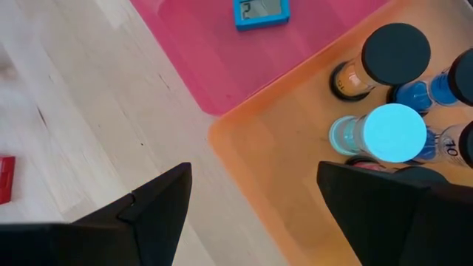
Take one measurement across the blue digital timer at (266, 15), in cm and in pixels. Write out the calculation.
Real size ≈ 6.3 cm
Opposite edges: (234, 15), (289, 15)
Size in pixels = 289 − 234 = 55 px
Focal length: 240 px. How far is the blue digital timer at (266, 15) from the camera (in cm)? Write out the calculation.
Depth = focal length × real size / size in pixels = 240 × 6.3 / 55 = 27.5 cm
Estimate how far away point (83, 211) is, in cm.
30.7
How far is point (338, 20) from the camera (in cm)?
27.9
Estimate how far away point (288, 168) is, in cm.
28.1
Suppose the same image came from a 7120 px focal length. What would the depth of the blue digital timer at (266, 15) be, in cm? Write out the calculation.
Depth = focal length × real size / size in pixels = 7120 × 6.3 / 55 = 815.6 cm
